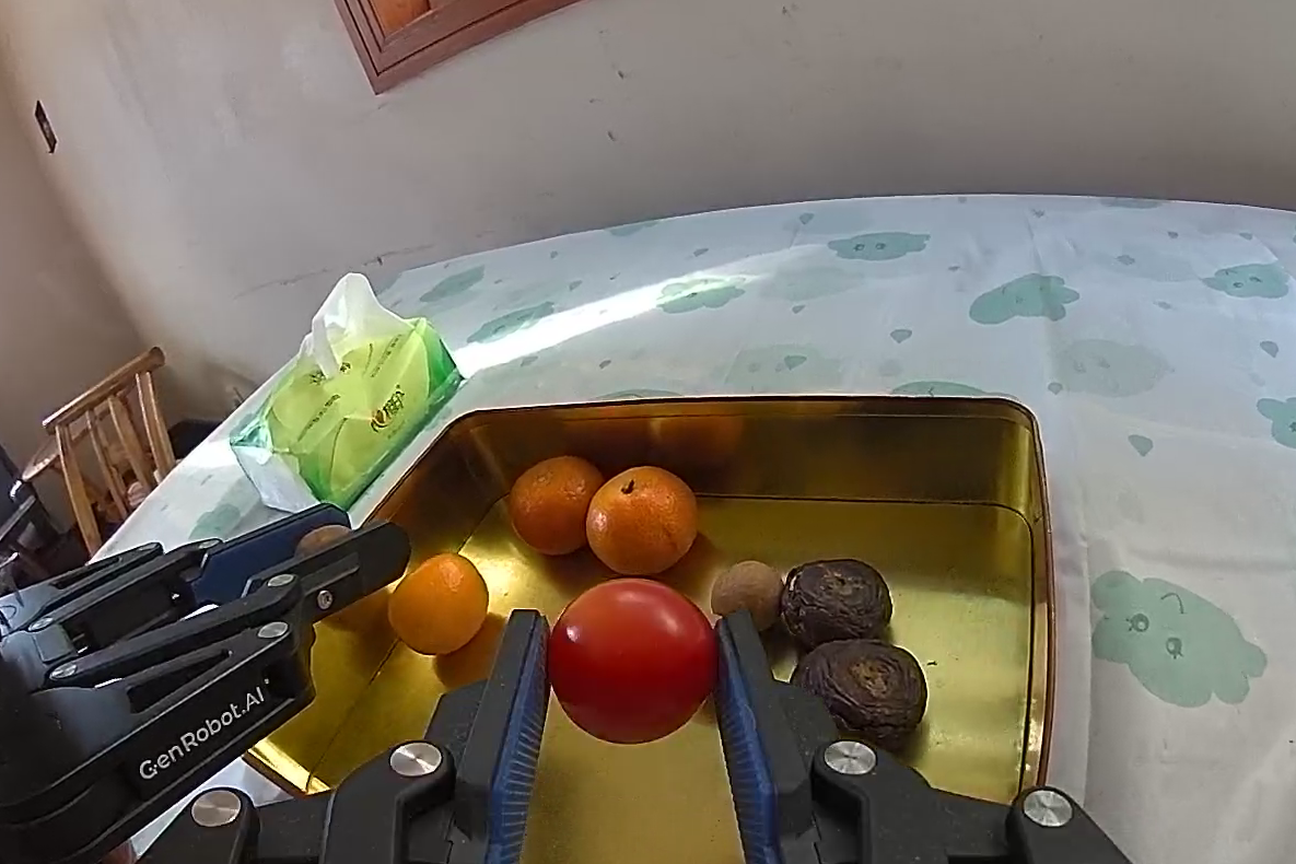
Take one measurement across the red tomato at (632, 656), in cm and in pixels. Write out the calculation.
Actual size ≈ 2.9 cm
Edges: (632, 579), (632, 742)
Apparent size = 742 − 579 = 163 px
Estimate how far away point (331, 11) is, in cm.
70.7
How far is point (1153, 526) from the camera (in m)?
0.18
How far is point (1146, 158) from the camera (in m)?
0.39
